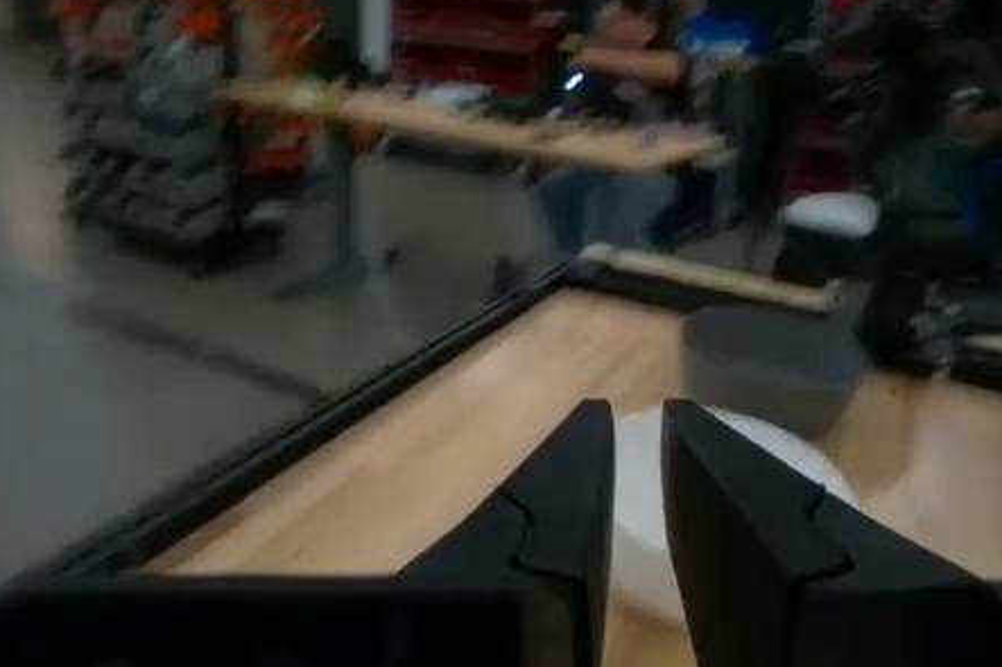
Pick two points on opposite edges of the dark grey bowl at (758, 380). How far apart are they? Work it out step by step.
True span: about 15.5 cm
Edges: (684, 333), (854, 393)
Apparent span = sqrt((854 - 684)^2 + (393 - 333)^2) = 180 px
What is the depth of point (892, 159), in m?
0.671
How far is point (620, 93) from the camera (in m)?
2.789
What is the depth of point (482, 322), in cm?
72.2
